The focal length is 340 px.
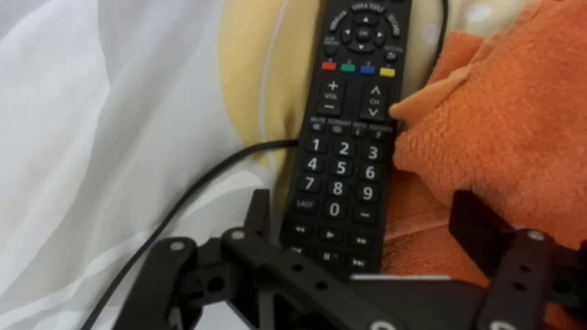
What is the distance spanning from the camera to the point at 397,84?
0.583 feet

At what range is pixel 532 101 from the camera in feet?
0.446

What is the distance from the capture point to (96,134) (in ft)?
0.577

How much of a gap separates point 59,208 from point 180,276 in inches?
4.34

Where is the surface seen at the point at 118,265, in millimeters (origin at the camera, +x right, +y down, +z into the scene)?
(-84, 47, 159)

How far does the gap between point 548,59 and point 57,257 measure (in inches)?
9.25

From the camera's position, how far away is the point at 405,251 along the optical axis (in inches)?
6.53

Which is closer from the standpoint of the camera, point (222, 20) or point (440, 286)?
point (440, 286)

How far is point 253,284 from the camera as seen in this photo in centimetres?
10.2

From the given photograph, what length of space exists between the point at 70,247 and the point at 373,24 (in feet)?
0.635

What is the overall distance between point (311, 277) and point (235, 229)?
0.039 meters

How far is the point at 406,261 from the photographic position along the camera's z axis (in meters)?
0.164

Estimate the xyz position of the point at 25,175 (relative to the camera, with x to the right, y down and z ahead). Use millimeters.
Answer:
(-136, 4, 169)

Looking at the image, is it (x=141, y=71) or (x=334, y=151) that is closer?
(x=334, y=151)

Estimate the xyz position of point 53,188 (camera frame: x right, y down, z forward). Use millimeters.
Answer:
(-120, 11, 168)

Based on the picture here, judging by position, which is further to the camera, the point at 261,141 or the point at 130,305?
the point at 261,141

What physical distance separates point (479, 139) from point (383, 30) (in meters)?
0.086

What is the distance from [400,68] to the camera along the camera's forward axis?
181 millimetres

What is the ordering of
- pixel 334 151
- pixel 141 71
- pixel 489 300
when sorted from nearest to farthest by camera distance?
1. pixel 489 300
2. pixel 334 151
3. pixel 141 71

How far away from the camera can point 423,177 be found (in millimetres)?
154

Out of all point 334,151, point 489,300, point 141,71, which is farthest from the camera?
point 141,71

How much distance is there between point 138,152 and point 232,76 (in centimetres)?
6.3

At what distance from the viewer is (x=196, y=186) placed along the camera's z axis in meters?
0.168
